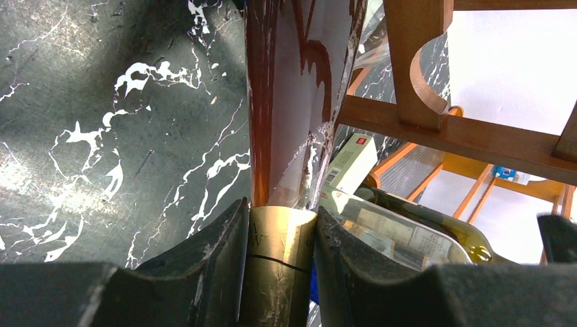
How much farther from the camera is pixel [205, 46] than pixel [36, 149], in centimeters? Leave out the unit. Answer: 6.1
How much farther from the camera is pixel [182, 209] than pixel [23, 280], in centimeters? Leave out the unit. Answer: 23.2
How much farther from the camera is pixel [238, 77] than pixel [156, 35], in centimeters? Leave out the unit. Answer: 6.3
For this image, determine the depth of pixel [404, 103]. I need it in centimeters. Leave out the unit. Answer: 24.5
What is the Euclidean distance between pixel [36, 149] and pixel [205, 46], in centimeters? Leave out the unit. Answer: 13.4
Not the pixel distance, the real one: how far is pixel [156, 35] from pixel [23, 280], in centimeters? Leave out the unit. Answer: 20.8
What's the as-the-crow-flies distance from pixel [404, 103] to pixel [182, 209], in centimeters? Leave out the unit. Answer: 21.2
